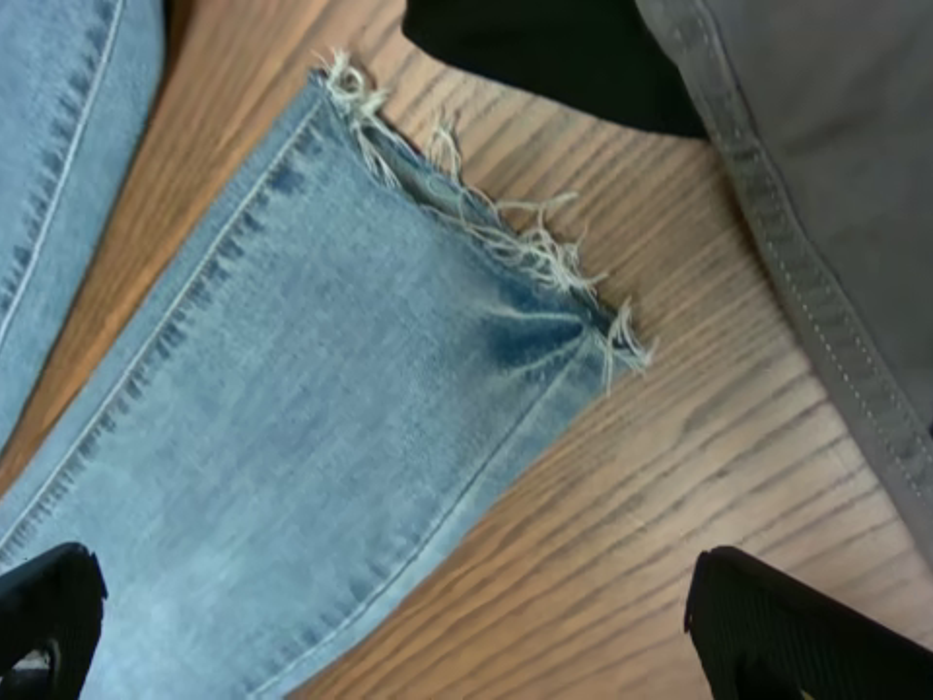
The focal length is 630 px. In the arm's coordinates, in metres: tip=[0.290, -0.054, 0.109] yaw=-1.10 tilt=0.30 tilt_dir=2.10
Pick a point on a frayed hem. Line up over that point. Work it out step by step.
Frayed hem: at (533, 249)
Spot straight below the gripper: (509, 303)
Error right in the picture ≈ 0.006 m
Error up in the picture ≈ 0.018 m
Picture right, in the arm's axes = (cos(yaw), sin(yaw)) = (cos(-1.10), sin(-1.10)) = (0.454, -0.891)
Picture up, in the arm's axes = (-sin(yaw), cos(yaw)) = (0.891, 0.454)
Move = error right · picture right + error up · picture up = 0.006 · (0.454, -0.891) + 0.018 · (0.891, 0.454) = (0.019, 0.003) m
Goal = tip + move = (0.290, -0.054) + (0.019, 0.003) = (0.309, -0.051) m
Distance to move = √(0.019² + 0.003²) = 0.019 m
Lined up to begin with (within 0.02 m)? 0.019 < 0.02, so yes
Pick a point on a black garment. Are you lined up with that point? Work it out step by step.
Black garment: at (558, 57)
Spot straight below the gripper: (509, 303)
Error right in the picture ≈ 0.008 m
Error up in the picture ≈ 0.070 m
Picture right, in the arm's axes = (cos(yaw), sin(yaw)) = (cos(-1.10), sin(-1.10)) = (0.454, -0.891)
Picture up, in the arm's axes = (-sin(yaw), cos(yaw)) = (0.891, 0.454)
Move = error right · picture right + error up · picture up = 0.008 · (0.454, -0.891) + 0.070 · (0.891, 0.454) = (0.066, 0.025) m
Goal = tip + move = (0.290, -0.054) + (0.066, 0.025) = (0.356, -0.029) m
Distance to move = √(0.066² + 0.025²) = 0.071 m
Lined up (within 0.02 m)? 0.071 ≥ 0.02, so no
